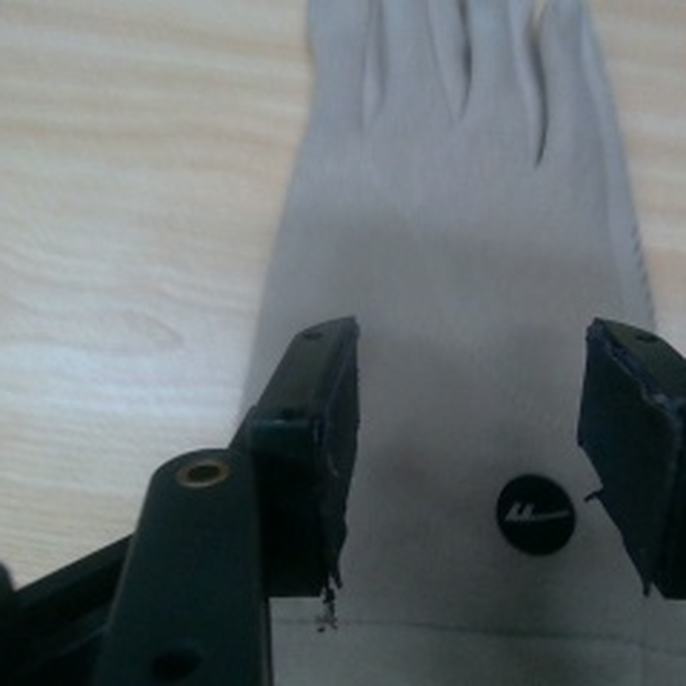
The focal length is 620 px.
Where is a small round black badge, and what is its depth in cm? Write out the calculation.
Pixel: (535, 513)
Edges: (537, 475), (537, 555)
Apparent span = 555 - 475 = 80 px
Physical span ≈ 1.6 cm
Distance from the camera = focal length · physical span / apparent span = 620 · 1.6 / 80 = 12.4 cm
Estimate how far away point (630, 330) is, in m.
0.098
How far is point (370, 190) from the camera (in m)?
0.161
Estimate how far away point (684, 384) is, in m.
0.081
